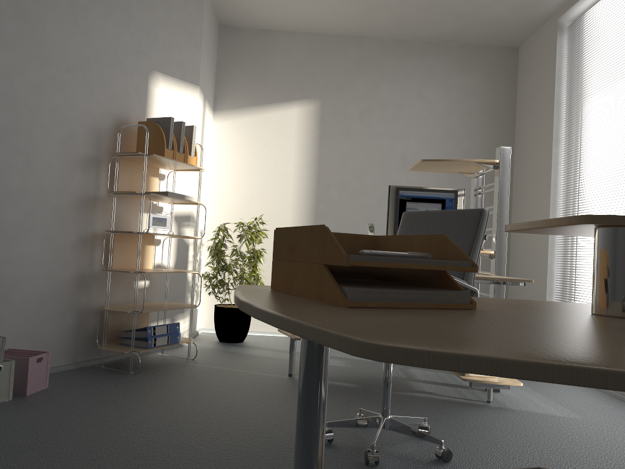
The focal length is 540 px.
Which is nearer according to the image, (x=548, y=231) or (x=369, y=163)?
(x=548, y=231)

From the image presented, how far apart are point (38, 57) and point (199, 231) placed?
2110 mm

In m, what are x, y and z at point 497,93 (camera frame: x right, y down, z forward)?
(1.84, -1.40, 5.40)

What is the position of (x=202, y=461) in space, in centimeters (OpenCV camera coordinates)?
(-41, 86, 204)

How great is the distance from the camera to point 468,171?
3887 millimetres

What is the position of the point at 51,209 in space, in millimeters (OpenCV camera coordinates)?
(-1563, -152, 3242)

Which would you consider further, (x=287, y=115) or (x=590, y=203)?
(x=287, y=115)

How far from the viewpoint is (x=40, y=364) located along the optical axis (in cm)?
286

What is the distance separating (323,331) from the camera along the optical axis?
0.51 meters

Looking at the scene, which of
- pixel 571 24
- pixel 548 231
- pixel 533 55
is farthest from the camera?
pixel 533 55

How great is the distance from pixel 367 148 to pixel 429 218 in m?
2.86

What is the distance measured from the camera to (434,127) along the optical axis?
5.37 meters

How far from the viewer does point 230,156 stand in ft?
17.3

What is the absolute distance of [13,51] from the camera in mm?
2980

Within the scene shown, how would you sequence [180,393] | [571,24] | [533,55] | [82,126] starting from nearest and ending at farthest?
1. [180,393]
2. [82,126]
3. [571,24]
4. [533,55]

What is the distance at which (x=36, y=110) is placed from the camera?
313 centimetres

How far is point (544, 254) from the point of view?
182 inches

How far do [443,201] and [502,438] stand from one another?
1663 millimetres

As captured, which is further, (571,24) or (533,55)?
(533,55)

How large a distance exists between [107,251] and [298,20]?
286 cm

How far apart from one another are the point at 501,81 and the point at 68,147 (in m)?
4.10

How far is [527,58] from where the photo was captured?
17.1 feet

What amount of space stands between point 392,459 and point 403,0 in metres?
3.78
